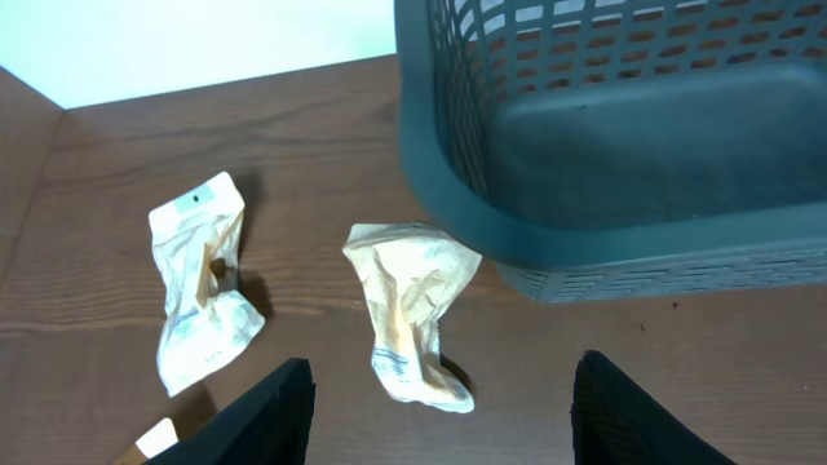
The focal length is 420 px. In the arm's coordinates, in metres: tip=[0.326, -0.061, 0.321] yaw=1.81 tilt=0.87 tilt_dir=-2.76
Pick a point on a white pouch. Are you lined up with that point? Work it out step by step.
White pouch: at (213, 323)
Where the gripper would land if lowered straight down: (470, 404)
Error right in the picture ≈ -0.246 m
Error up in the picture ≈ 0.071 m
Picture right, in the arm's axes = (cos(yaw), sin(yaw)) = (cos(1.81), sin(1.81)) = (-0.237, 0.972)
Picture up, in the arm's axes = (-sin(yaw), cos(yaw)) = (-0.972, -0.237)
Move = error right · picture right + error up · picture up = -0.246 · (-0.237, 0.972) + 0.071 · (-0.972, -0.237) = (-0.011, -0.256) m
Target = tip + move = (0.326, -0.061) + (-0.011, -0.256) = (0.315, -0.317) m
Distance to move = √((-0.011)² + (-0.256)²) = 0.256 m
Lined up (within 0.02 m)? 0.256 ≥ 0.02, so no
